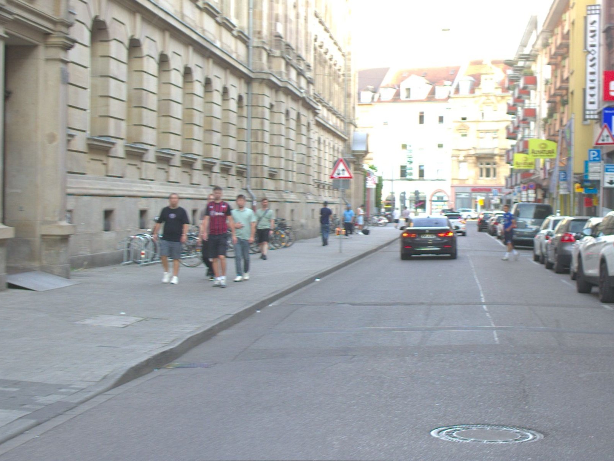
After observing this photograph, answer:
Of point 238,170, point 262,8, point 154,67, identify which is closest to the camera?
point 154,67

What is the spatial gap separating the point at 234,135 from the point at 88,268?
21109mm

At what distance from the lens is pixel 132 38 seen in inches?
1251

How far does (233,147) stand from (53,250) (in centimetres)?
2480

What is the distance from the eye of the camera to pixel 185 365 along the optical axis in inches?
557

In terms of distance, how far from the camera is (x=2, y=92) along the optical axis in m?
19.6

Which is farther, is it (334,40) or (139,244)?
(334,40)

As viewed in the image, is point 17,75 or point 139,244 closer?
point 17,75

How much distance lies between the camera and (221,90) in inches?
1732

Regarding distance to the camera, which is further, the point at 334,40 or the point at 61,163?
the point at 334,40

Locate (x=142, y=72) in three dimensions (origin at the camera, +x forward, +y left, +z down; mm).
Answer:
(33963, 4243, -4051)

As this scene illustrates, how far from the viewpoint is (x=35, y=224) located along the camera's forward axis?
2275cm

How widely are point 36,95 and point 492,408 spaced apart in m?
14.2

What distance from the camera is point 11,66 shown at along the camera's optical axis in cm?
1997

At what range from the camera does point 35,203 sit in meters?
22.7

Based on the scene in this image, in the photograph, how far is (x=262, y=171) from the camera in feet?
169

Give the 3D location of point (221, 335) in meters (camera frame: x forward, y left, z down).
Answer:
(16.90, 1.10, 1.34)

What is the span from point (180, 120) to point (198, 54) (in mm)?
3078

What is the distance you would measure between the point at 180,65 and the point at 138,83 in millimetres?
3532

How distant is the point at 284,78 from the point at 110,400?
41842mm

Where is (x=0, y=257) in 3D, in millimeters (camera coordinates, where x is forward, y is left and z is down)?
(19578, 4575, 400)

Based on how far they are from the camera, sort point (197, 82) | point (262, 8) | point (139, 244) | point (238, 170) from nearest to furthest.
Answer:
point (139, 244) < point (197, 82) < point (238, 170) < point (262, 8)

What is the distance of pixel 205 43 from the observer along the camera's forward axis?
132ft
